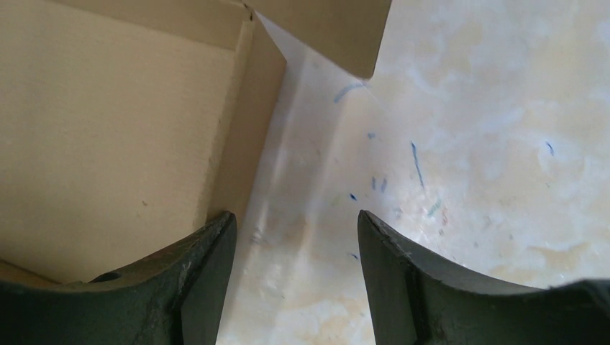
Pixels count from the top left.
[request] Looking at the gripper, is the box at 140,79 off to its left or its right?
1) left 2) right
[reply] 1
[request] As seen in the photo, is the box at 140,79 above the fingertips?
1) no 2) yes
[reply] 2
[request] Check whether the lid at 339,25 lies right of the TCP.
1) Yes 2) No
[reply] 1
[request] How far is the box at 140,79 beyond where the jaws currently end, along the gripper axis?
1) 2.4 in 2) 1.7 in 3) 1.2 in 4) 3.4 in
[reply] 4
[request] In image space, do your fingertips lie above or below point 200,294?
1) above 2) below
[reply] 1
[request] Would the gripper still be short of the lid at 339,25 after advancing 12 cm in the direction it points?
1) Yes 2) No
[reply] 2
